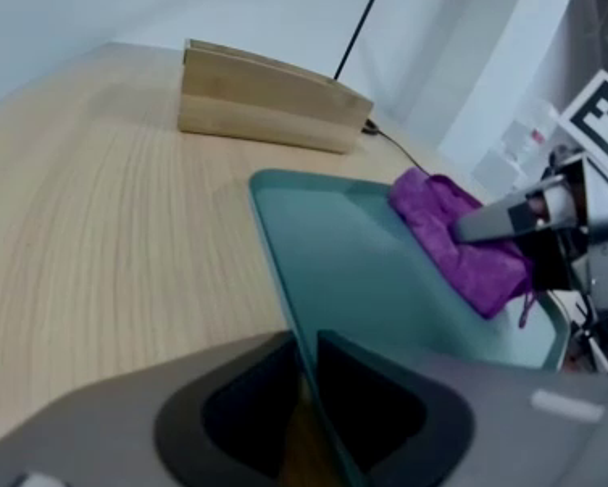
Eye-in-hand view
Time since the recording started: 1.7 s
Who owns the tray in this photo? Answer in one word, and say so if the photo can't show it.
Unknown
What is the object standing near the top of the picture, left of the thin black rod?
A light wooden box-like holder
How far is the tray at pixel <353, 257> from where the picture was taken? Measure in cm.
17.8 centimetres.
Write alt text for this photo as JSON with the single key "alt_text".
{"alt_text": "A gripper's view of a teal tray on a pale wooden surface, with a purple cloth by another gripper on the right and a wooden holder behind."}
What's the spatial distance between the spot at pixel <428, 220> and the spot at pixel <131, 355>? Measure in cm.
24.6 centimetres.
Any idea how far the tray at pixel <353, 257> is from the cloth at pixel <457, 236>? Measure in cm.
11.1 centimetres.
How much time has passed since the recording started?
1.7 s
